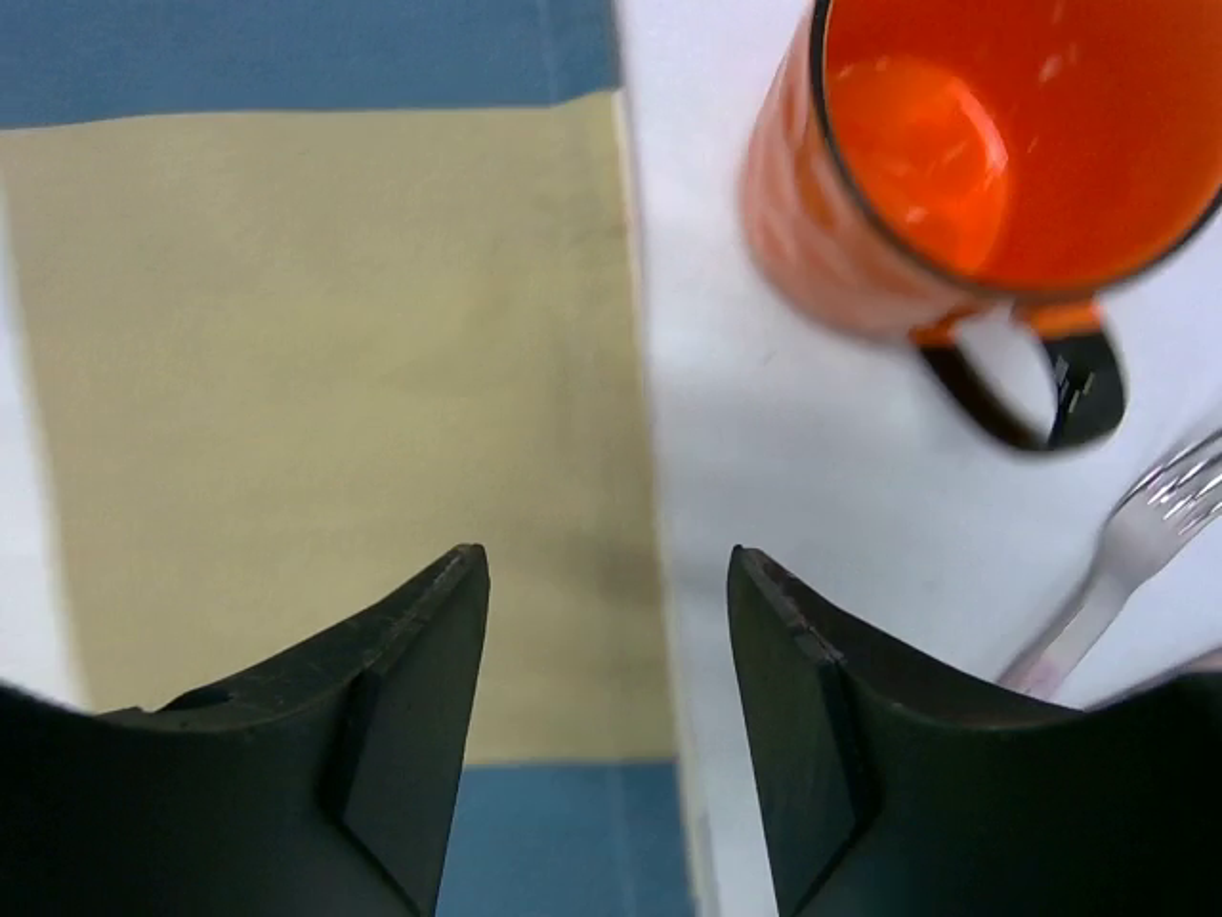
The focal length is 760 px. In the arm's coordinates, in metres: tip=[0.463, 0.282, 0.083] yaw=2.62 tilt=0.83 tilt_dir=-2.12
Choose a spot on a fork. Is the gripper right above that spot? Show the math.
Fork: pixel (1127, 554)
Going straight down, the gripper lands at: (602, 519)
Error right in the image ≈ 0.161 m
Error up in the image ≈ -0.013 m
Image right, in the arm's axes = (cos(yaw), sin(yaw)) = (cos(2.62), sin(2.62)) = (-0.867, 0.498)
Image up, in the arm's axes = (-sin(yaw), cos(yaw)) = (-0.498, -0.867)
Move = error right × image right + error up × image up = 0.161 × (-0.867, 0.498) + (-0.013) × (-0.498, -0.867) = (-0.133, 0.091) m
Target = tip + move = (0.463, 0.282) + (-0.133, 0.091) = (0.330, 0.373) m
Length of the move = √((-0.133)² + 0.091²) = 0.161 m
Lined up (within 0.02 m)? 0.161 ≥ 0.02, so no
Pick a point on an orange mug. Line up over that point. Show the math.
Orange mug: pixel (955, 155)
Going straight down, the gripper lands at: (602, 519)
Error right in the image ≈ 0.101 m
Error up in the image ≈ 0.103 m
Image right, in the arm's axes = (cos(yaw), sin(yaw)) = (cos(2.62), sin(2.62)) = (-0.867, 0.498)
Image up, in the arm's axes = (-sin(yaw), cos(yaw)) = (-0.498, -0.867)
Move = error right × image right + error up × image up = 0.101 × (-0.867, 0.498) + 0.103 × (-0.498, -0.867) = (-0.139, -0.039) m
Target = tip + move = (0.463, 0.282) + (-0.139, -0.039) = (0.324, 0.243) m
Length of the move = √((-0.139)² + (-0.039)²) = 0.144 m
Already lined up (within 0.02 m)? 0.144 ≥ 0.02, so no
